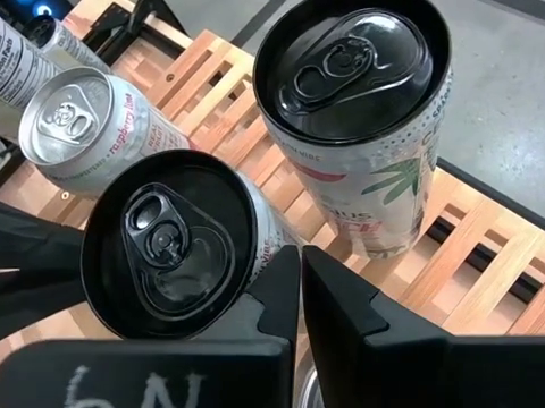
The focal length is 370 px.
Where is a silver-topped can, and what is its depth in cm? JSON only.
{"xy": [94, 128], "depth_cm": 17.0}
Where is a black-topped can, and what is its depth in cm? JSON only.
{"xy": [354, 71], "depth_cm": 10.0}
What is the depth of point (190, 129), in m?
0.30
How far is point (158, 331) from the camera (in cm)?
10.4
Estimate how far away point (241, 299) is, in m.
0.07
